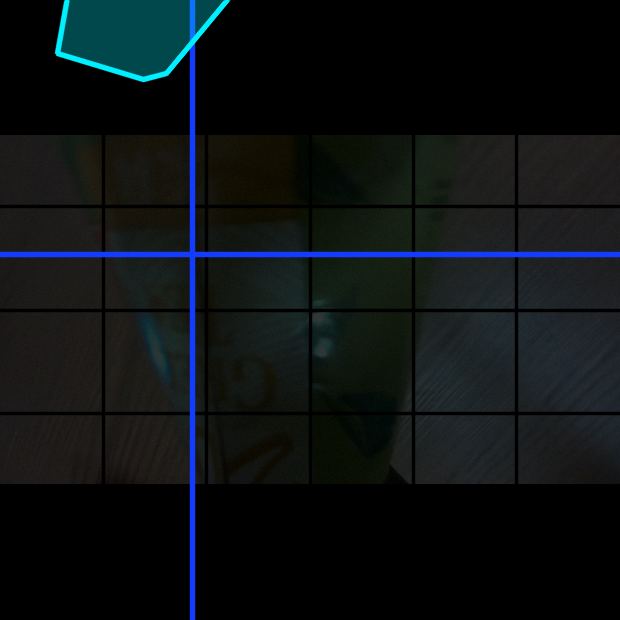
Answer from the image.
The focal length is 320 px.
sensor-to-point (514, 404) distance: 9.3 in
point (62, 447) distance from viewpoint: 10.8 in
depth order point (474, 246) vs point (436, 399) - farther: Point (436, 399)
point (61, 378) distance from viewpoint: 9.7 in
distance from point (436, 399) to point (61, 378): 11.6 in
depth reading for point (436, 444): 9.9 in
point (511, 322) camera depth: 8.4 in
